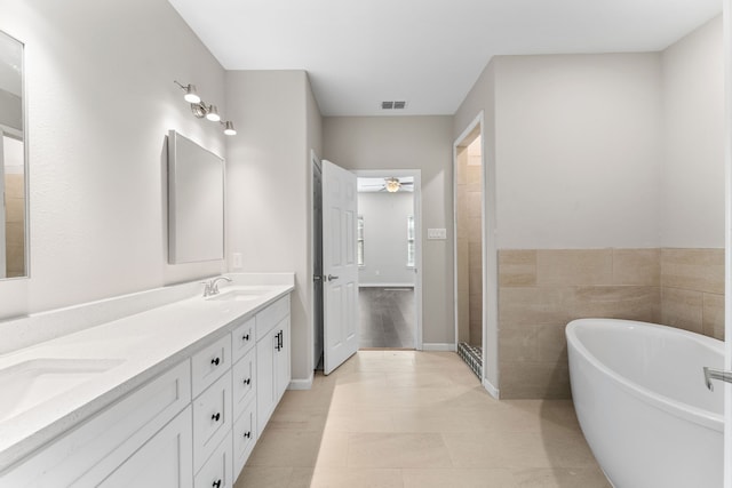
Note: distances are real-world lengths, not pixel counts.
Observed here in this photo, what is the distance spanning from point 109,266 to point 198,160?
101 cm

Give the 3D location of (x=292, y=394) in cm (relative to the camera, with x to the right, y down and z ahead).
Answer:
(-60, 123, 274)

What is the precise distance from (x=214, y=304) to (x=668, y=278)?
3.22 meters

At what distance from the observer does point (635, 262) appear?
2.60 m

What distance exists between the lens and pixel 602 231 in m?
2.61

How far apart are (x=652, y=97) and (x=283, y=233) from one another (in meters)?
3.10

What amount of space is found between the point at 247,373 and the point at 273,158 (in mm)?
1745

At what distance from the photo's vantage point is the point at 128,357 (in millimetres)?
1023

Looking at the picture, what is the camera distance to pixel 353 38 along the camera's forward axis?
240 centimetres

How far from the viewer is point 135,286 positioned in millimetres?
1747

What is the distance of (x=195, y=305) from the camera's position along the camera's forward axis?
1.92 metres

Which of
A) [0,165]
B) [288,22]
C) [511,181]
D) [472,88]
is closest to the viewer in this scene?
[0,165]

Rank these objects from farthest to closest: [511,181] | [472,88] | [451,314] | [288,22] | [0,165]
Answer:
[451,314] > [472,88] > [511,181] > [288,22] > [0,165]

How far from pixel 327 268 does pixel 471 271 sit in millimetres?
1655

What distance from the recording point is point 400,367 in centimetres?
334

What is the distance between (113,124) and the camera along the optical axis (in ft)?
5.28

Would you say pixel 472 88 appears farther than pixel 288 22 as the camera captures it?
Yes

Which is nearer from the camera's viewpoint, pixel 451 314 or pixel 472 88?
pixel 472 88

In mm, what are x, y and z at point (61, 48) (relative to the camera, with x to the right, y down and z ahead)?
(-1221, -784, 1343)

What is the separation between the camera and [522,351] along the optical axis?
8.58ft

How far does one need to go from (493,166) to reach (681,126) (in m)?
1.31

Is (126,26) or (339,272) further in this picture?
(339,272)

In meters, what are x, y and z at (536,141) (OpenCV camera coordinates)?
(1.33, -0.80, 2.61)
